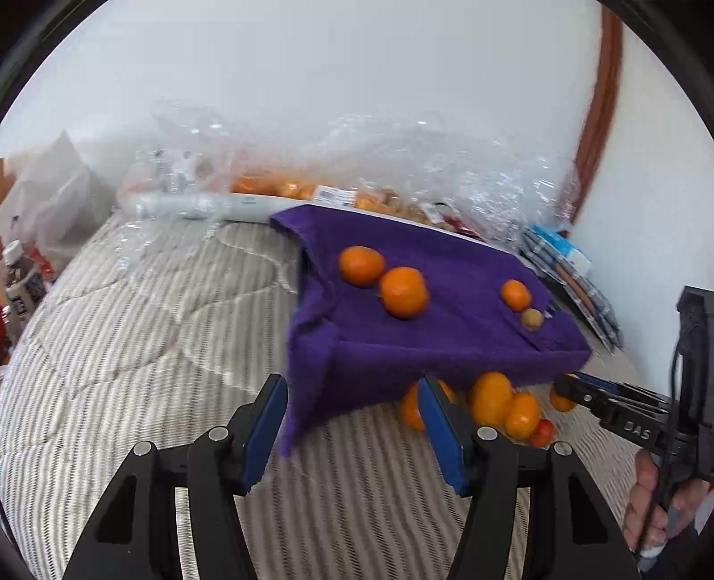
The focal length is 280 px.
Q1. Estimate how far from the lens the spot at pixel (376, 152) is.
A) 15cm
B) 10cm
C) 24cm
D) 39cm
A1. D

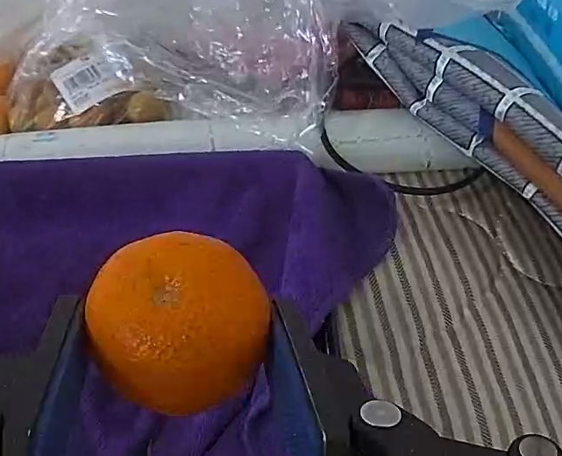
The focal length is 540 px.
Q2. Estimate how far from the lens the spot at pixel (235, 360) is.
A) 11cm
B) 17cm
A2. A

